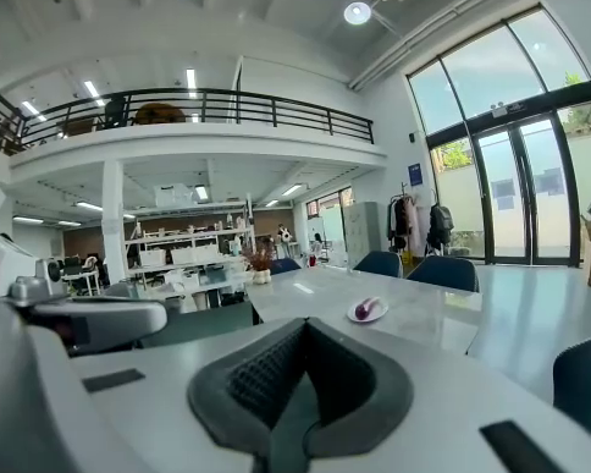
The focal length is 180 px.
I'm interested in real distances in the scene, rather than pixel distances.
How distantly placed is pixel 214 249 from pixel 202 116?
7.804 ft

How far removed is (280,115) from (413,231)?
346.7 centimetres

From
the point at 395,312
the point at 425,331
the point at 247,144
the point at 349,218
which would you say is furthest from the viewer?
the point at 349,218

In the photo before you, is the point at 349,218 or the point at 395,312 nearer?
the point at 395,312

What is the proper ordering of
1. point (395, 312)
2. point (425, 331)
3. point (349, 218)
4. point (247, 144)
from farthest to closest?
point (349, 218) → point (247, 144) → point (395, 312) → point (425, 331)

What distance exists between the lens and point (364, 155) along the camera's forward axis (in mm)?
3842

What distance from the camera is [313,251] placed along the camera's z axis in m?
6.03

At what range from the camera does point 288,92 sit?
3408 millimetres

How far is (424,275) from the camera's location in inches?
32.46

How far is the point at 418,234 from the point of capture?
3271mm

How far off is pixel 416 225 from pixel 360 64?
4430 millimetres

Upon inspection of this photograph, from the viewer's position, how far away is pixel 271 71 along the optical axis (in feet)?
10.82

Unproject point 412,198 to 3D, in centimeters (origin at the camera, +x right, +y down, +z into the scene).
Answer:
(240.2, -78.2, 334.5)

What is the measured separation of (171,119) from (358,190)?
4808 millimetres

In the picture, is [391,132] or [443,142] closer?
[443,142]

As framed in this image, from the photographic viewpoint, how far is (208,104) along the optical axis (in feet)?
9.29

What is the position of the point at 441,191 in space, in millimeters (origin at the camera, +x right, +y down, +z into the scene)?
(3011, -935, 3108)

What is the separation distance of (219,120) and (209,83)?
104.9cm

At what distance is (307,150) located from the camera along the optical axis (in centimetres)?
327.4

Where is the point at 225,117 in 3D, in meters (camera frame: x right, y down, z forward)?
(-1.275, -2.087, 2.856)

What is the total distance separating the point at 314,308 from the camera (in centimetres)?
68.9

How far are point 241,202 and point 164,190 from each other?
115.7 centimetres
